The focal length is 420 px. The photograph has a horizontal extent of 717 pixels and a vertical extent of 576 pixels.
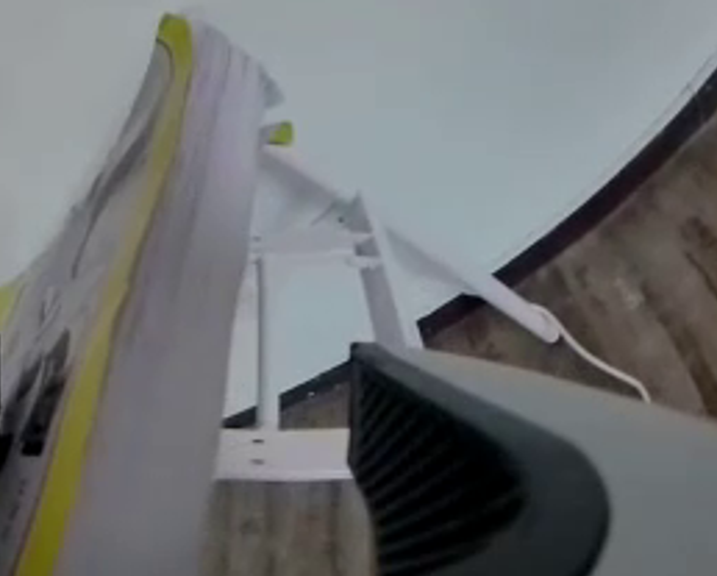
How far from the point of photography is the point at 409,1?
0.37 m

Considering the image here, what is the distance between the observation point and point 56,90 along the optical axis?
1.129ft

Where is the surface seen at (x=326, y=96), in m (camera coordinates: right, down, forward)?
(-0.023, -0.195, 0.421)

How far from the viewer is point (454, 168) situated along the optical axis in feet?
1.81

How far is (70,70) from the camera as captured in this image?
0.33m

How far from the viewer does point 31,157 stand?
0.40m

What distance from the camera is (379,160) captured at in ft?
1.65

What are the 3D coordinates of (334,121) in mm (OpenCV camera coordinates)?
(-17, -175, 445)

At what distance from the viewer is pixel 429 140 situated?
50.6cm

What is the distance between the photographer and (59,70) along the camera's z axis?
32.7 cm

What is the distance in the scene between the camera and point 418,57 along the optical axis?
1.367ft
